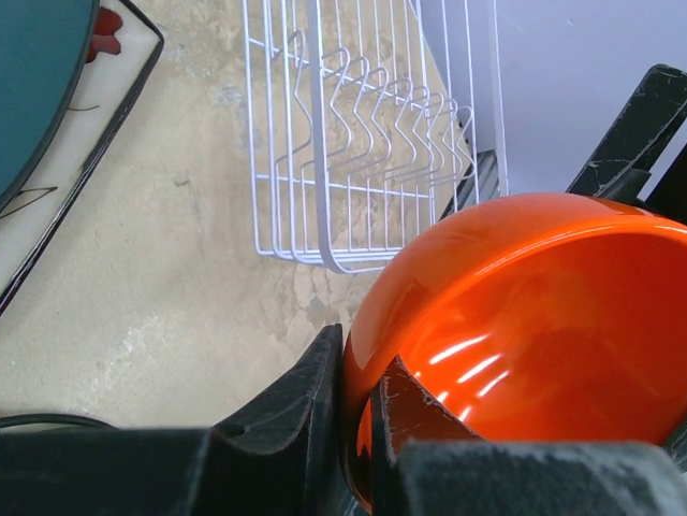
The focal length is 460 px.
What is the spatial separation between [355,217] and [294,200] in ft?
0.303

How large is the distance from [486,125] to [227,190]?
507 mm

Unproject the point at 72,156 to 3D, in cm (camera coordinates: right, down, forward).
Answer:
(-14.3, -5.4, 25.6)

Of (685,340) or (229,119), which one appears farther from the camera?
(229,119)

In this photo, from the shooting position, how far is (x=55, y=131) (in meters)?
0.244

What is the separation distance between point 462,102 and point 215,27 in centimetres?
45.0

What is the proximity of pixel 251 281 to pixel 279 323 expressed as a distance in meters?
0.047

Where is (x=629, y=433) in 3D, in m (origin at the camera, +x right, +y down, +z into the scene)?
(0.094, 0.058, 0.143)

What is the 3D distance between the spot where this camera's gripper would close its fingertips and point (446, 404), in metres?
0.042

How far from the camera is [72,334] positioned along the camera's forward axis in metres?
0.296

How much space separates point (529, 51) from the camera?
62.7cm

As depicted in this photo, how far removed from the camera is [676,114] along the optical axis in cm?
16.8

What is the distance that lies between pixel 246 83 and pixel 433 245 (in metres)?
0.339

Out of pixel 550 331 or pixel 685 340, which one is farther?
pixel 550 331

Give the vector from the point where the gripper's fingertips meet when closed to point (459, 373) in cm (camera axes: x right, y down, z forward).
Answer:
(3.6, 1.6, 1.3)

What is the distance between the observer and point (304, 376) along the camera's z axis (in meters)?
0.101

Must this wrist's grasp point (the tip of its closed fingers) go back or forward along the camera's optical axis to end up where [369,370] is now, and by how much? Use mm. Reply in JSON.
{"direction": "back", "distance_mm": 48}

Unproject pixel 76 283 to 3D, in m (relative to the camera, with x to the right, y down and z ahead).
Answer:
(-0.164, 0.016, 0.300)

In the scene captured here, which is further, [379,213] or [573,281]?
[379,213]

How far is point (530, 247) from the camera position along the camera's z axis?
9.6cm

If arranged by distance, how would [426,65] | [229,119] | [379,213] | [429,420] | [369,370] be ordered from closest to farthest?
1. [429,420]
2. [369,370]
3. [229,119]
4. [379,213]
5. [426,65]

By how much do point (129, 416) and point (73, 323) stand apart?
7.3cm

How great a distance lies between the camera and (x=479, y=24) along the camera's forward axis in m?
0.636

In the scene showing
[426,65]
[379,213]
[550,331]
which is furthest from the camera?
[426,65]

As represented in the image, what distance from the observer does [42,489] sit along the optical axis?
3.3 cm

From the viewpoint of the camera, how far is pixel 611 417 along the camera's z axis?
0.485ft

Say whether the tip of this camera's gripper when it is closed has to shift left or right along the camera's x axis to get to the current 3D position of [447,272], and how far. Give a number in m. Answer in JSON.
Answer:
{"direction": "right", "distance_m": 0.018}
